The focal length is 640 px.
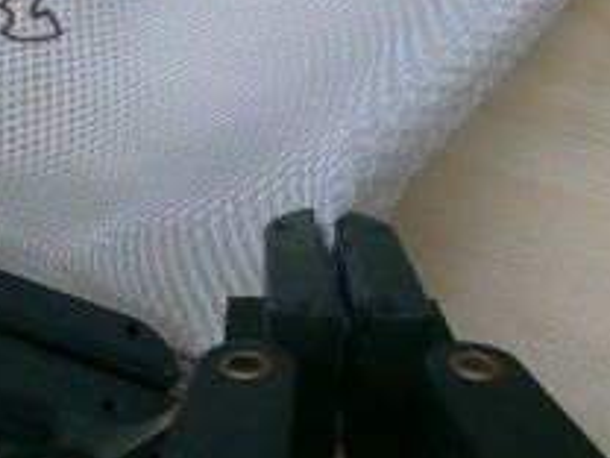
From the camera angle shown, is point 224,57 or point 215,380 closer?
point 215,380

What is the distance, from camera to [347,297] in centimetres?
8.5

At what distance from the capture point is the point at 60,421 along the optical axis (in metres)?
0.115

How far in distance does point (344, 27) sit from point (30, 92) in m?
0.107

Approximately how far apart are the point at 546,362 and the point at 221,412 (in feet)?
0.383

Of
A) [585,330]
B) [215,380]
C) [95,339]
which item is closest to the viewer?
[215,380]

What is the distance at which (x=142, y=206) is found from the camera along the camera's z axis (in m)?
0.180

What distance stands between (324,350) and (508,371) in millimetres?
21

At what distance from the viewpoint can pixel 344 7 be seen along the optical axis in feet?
0.696

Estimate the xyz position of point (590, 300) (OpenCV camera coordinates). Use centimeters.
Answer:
(7.1, 1.8, 16.3)

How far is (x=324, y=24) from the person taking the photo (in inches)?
8.29

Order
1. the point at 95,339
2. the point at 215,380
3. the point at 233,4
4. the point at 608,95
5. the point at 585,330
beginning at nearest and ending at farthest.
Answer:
the point at 215,380
the point at 95,339
the point at 585,330
the point at 608,95
the point at 233,4

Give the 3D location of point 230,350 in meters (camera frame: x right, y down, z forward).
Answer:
(-0.009, 0.014, 0.072)

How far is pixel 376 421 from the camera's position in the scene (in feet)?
0.253

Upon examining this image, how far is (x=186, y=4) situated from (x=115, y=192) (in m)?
0.080

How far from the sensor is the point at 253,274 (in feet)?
0.454

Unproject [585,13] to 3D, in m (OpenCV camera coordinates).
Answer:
(0.088, -0.068, 0.205)

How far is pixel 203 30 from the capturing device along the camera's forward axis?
0.220 m

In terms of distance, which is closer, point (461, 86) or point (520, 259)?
point (461, 86)

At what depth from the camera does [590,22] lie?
0.203 m

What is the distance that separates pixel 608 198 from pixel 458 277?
4.6 centimetres

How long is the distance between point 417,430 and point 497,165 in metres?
0.124

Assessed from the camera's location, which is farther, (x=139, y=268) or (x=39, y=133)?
(x=39, y=133)
